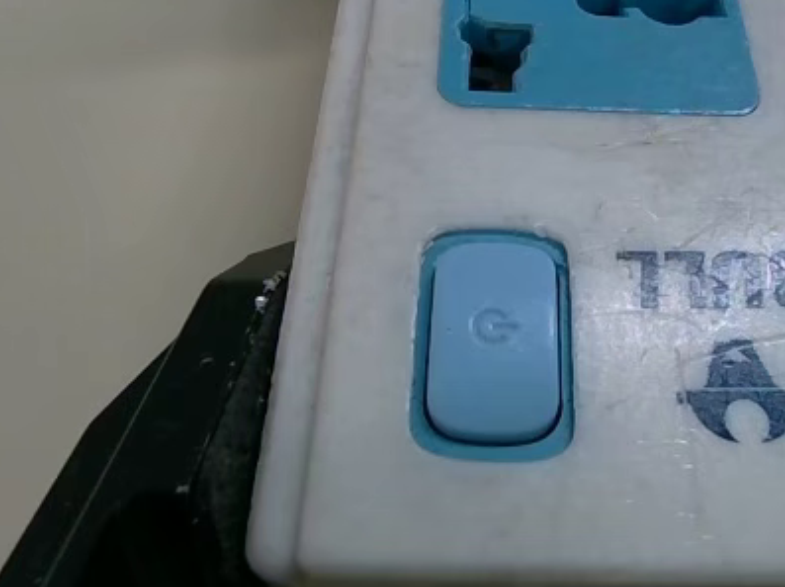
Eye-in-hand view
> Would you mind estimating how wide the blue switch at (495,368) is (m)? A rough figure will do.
0.01 m
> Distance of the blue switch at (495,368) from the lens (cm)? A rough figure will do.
6 cm
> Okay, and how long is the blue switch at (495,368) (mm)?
18 mm
